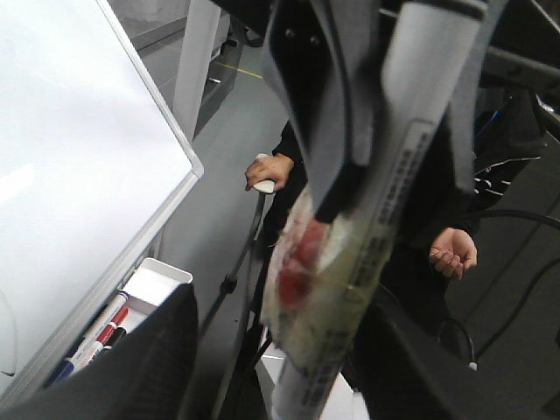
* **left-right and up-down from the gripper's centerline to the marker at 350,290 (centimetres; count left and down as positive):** [-1.5, -2.1]
